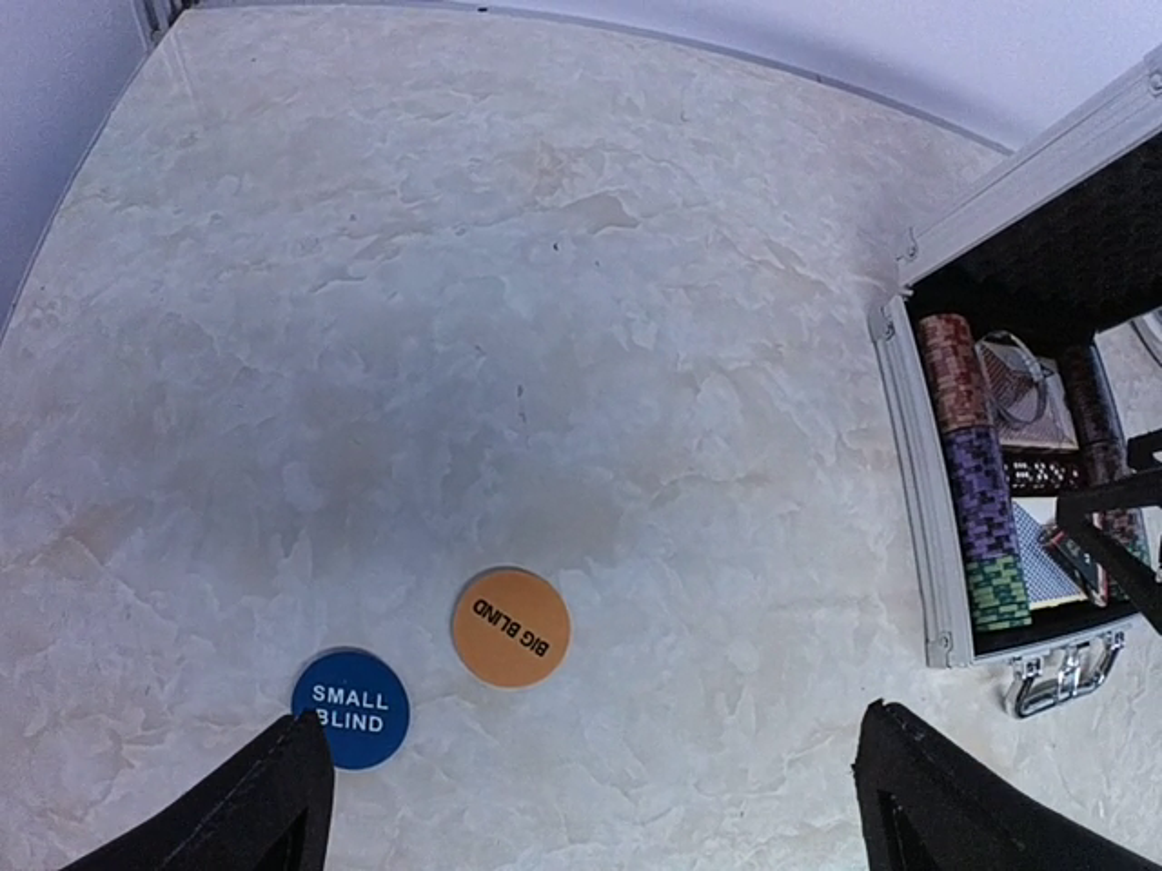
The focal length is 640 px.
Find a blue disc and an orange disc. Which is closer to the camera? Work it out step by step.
Blue disc: at (356, 697), depth ≈ 23.2 cm
Orange disc: at (511, 625), depth ≈ 25.6 cm
Compare the depths: 23.2 < 25.6
Closer: blue disc
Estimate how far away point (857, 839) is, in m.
0.247
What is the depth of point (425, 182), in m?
0.328
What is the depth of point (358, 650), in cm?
24.0
